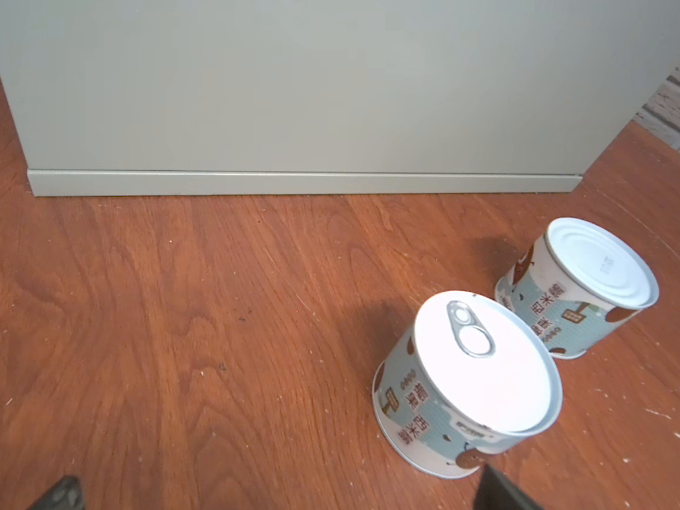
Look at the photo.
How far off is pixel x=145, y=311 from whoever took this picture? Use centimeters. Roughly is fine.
23 centimeters
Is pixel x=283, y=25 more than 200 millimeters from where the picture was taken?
yep
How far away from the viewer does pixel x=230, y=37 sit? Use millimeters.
239 millimeters
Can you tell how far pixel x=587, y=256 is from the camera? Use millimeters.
301 millimeters
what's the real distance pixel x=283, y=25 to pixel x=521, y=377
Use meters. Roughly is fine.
0.23 meters
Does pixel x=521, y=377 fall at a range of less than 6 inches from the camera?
nope
